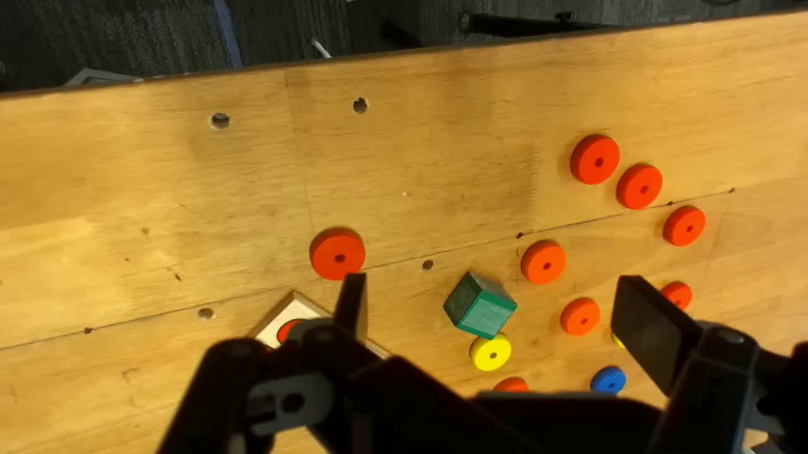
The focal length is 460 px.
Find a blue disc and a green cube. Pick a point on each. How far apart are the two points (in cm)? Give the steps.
Blue disc: at (608, 380), depth ~ 48.0 cm
Green cube: at (480, 309), depth ~ 35.0 cm
Difference in the image plane ~ 18.1 cm
Depth difference = 48.0 - 35.0 = 13.0 cm
Straight-line distance = sqrt(difference in the image plane**2 + depth difference**2) = sqrt(18.1**2 + 13.0**2) = 22.3 cm
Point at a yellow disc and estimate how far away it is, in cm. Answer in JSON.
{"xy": [492, 352], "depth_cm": 40.6}
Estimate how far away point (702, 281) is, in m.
0.465
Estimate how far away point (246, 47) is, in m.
1.028
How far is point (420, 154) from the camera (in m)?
0.308
